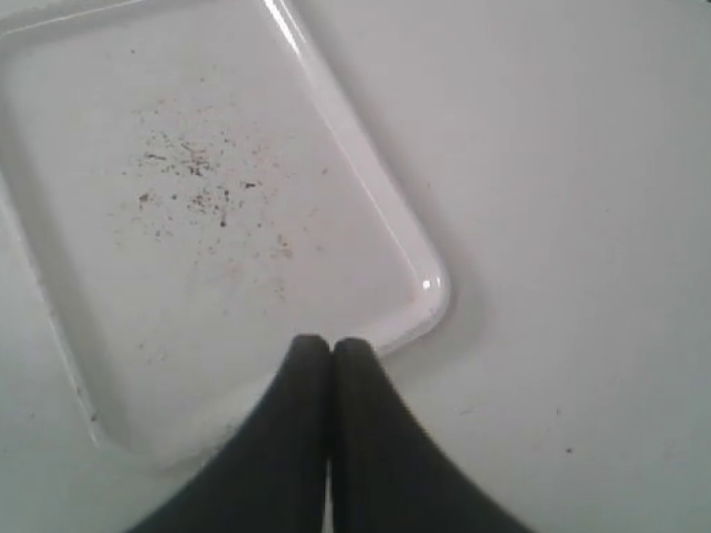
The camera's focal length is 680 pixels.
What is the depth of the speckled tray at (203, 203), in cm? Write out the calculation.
Real span ≈ 19.0 cm
Opposite edges: (31, 264), (364, 135)
Span in the image = √((364 - 31)² + (264 - 135)²) = 357 px
Depth = focal length · real span / span in the image = 680 · 19.0 / 357 = 36.2 cm
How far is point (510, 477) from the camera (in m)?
0.34
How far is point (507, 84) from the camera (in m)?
0.44
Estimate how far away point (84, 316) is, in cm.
33.1
